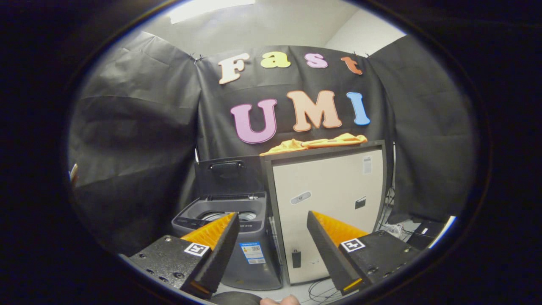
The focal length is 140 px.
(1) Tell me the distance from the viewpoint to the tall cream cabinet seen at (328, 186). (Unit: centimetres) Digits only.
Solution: 32.4
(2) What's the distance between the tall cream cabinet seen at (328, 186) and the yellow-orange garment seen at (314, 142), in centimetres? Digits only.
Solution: 13.3
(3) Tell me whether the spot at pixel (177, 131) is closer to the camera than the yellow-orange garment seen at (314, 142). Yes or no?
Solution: No
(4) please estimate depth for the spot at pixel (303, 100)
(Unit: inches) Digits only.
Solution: 35.3
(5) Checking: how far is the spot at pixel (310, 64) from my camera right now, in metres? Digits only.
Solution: 0.907
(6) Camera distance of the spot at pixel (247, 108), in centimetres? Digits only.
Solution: 89.9
